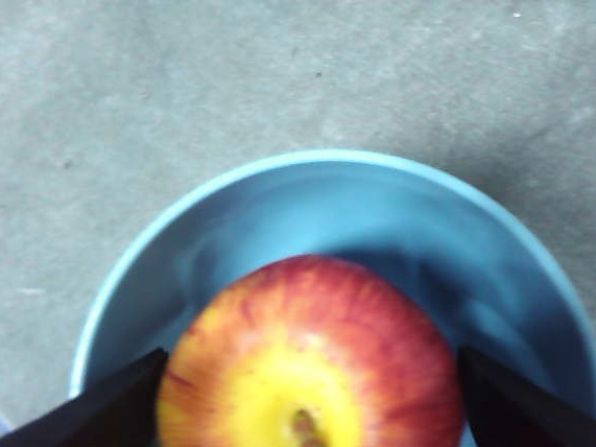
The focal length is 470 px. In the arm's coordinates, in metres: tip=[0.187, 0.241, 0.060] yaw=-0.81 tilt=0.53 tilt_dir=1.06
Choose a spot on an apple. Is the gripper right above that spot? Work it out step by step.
Apple: at (310, 381)
Where the gripper would land: (316, 362)
Offset right in the picture ≈ 0.003 m
Offset up in the picture ≈ -0.001 m
Picture right, in the arm's axes = (cos(yaw), sin(yaw)) = (cos(-0.81), sin(-0.81)) = (0.689, -0.724)
Picture up, in the arm's axes = (-sin(yaw), cos(yaw)) = (0.724, 0.689)
Move = offset right × picture right + offset up × picture up = 0.003 × (0.689, -0.724) + (-0.001) × (0.724, 0.689) = (0.001, -0.003) m
Target = tip + move = (0.187, 0.241) + (0.001, -0.003) = (0.188, 0.238) m
Length of the move = √(0.001² + (-0.003)²) = 0.003 m
Lined up (within 0.02 m)? 0.003 < 0.02, so yes
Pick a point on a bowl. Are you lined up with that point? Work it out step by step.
Bowl: at (315, 198)
Where the gripper would land: (316, 362)
Offset right in the picture ≈ -0.001 m
Offset up in the picture ≈ 0.044 m
Picture right, in the arm's axes = (cos(yaw), sin(yaw)) = (cos(-0.81), sin(-0.81)) = (0.689, -0.724)
Picture up, in the arm's axes = (-sin(yaw), cos(yaw)) = (0.724, 0.689)
Move = offset right × picture right + offset up × picture up = -0.001 × (0.689, -0.724) + 0.044 × (0.724, 0.689) = (0.031, 0.031) m
Target = tip + move = (0.187, 0.241) + (0.031, 0.031) = (0.218, 0.272) m
Length of the move = √(0.031² + 0.031²) = 0.044 m
Lined up (within 0.02 m)? 0.044 ≥ 0.02, so no
